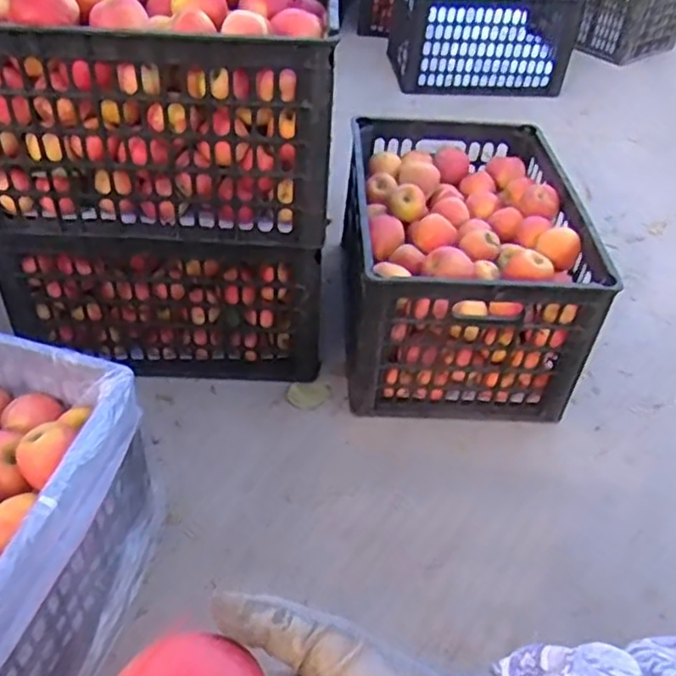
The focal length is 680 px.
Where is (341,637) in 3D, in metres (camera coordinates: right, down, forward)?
(0.001, 0.127, 0.289)

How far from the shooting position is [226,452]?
1016mm

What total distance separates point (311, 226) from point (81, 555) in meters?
0.50

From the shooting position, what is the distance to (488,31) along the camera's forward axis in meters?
2.05

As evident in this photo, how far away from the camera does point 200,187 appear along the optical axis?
87.7 cm

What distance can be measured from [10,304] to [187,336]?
268mm

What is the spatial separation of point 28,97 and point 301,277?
42.2cm

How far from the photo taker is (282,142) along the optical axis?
0.84 m

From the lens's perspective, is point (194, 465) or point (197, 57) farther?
point (194, 465)

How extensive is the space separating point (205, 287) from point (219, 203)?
15.2 centimetres

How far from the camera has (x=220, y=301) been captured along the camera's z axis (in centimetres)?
101.9

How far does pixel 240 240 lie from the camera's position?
3.060 ft

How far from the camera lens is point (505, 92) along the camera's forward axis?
2069 mm

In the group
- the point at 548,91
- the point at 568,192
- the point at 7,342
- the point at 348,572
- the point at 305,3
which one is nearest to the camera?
the point at 7,342

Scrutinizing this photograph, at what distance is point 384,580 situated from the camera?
2.808 ft

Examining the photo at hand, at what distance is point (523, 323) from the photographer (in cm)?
96.9

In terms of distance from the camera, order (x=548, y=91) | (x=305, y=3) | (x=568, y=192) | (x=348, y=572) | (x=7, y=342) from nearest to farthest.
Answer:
(x=7, y=342) → (x=348, y=572) → (x=305, y=3) → (x=568, y=192) → (x=548, y=91)

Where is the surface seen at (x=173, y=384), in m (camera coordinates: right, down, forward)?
(-0.268, 0.076, 1.093)

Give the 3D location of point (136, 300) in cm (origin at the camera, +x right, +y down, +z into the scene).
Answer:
(-30.6, -5.7, 102.0)

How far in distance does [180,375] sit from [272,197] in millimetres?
373

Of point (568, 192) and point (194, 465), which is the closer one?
point (194, 465)

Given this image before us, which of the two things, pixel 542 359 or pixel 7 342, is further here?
pixel 542 359

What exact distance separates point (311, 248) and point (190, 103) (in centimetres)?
24.7
